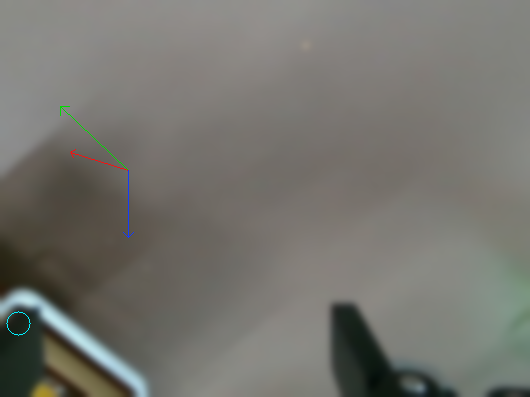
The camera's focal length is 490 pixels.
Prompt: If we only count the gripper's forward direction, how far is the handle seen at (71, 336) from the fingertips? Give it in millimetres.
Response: ~254 mm

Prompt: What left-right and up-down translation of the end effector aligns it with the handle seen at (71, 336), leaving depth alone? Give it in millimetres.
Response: Left: 119 mm, down: 149 mm

